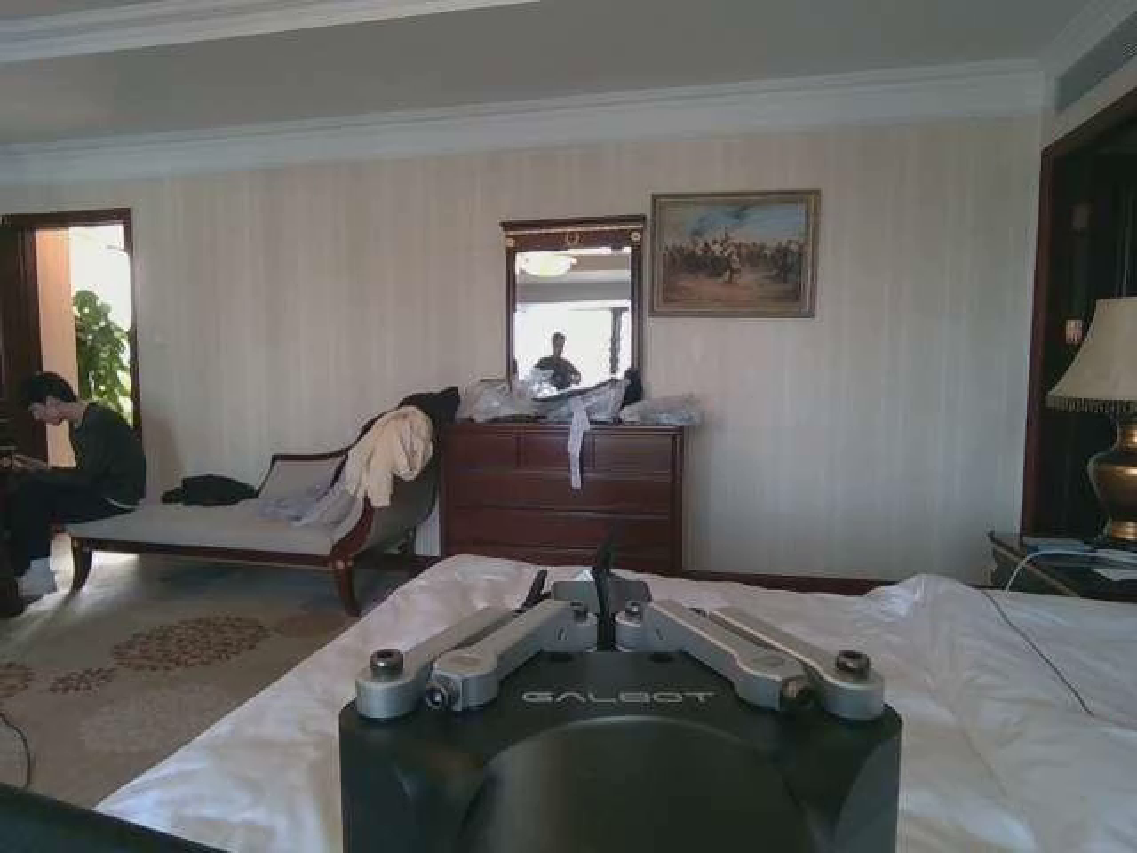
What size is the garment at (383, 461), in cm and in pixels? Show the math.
True size: about 48.0 cm
Opposite edges: (353, 493), (427, 416)
Size in pixels = sqrt((427 - 353)^2 + (493 - 416)^2) = 107 px
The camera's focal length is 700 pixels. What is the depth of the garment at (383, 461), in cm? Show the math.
Depth = focal length * true size / size in pixels = 700 * 48.0 / 107 = 314.0 cm
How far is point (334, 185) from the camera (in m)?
3.91
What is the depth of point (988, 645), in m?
1.14
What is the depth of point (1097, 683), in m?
1.01
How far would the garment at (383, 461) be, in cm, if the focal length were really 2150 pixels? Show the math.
Depth = focal length * true size / size in pixels = 2150 * 48.0 / 107 = 964.5 cm
